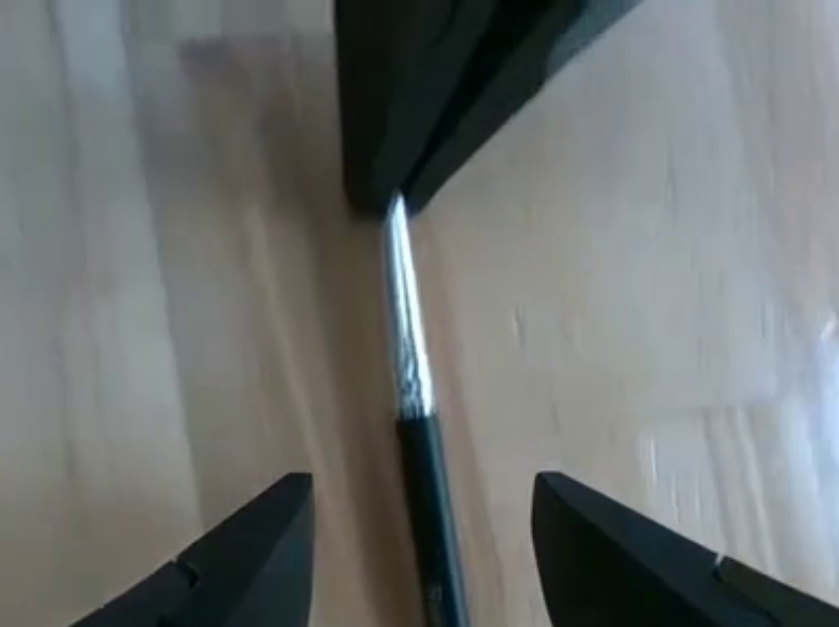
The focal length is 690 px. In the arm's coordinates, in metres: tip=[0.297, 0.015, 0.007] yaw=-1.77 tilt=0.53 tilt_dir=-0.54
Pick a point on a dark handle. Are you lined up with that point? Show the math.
Dark handle: pixel (421, 433)
Where the gripper would land: (408, 492)
Gap right in the image ≈ 0.002 m
Gap up in the image ≈ 0.012 m
Image right, in the arm's axes = (cos(yaw), sin(yaw)) = (cos(-1.77), sin(-1.77)) = (-0.198, -0.980)
Image up, in the arm's axes = (-sin(yaw), cos(yaw)) = (0.980, -0.198)
Move = gap right · image right + gap up · image up = 0.002 · (-0.198, -0.980) + 0.012 · (0.980, -0.198) = (0.011, -0.004) m
Goal = tip + move = (0.297, 0.015) + (0.011, -0.004) = (0.308, 0.011) m
Distance to move = √(0.011² + (-0.004)²) = 0.012 m
Lined up (within 0.02 m)? 0.012 < 0.02, so yes
